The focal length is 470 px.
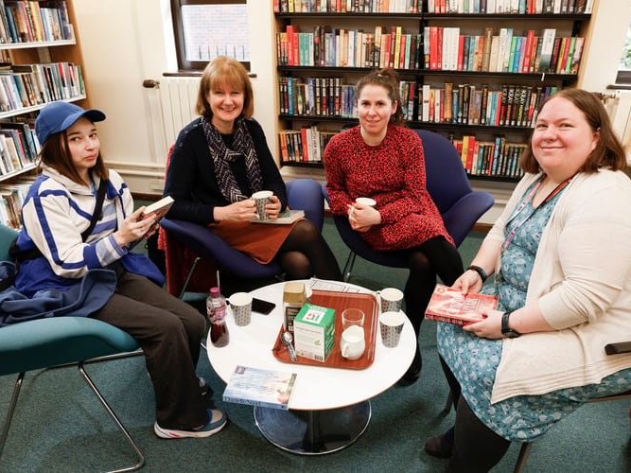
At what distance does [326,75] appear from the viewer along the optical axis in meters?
3.54

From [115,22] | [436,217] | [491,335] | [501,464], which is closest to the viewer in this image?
[491,335]

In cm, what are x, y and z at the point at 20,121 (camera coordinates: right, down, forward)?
(-201, -78, 320)

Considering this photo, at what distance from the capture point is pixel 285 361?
149cm

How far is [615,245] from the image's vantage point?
1210 millimetres

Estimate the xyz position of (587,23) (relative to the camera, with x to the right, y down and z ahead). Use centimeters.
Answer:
(170, -134, 291)

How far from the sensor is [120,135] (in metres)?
4.05

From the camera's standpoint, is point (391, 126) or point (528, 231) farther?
point (391, 126)

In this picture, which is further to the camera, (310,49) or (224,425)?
(310,49)

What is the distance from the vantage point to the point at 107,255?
1.67 m

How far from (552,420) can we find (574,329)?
26 centimetres

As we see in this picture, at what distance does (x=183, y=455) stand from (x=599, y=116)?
1.78m

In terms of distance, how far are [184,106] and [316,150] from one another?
3.70 feet

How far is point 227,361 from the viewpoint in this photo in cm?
150

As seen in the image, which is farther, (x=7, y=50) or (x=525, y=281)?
(x=7, y=50)

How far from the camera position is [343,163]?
2339 millimetres

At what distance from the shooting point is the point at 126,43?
145 inches

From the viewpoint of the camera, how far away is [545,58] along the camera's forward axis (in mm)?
2986

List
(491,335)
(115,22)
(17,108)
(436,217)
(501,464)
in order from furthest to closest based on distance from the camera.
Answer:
(115,22) > (17,108) > (436,217) > (501,464) > (491,335)

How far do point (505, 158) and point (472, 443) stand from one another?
8.00ft

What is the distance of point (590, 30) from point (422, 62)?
1.01 m

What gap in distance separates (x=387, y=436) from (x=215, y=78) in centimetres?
167

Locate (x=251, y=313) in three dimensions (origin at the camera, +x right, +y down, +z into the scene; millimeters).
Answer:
(-236, 283, 1717)
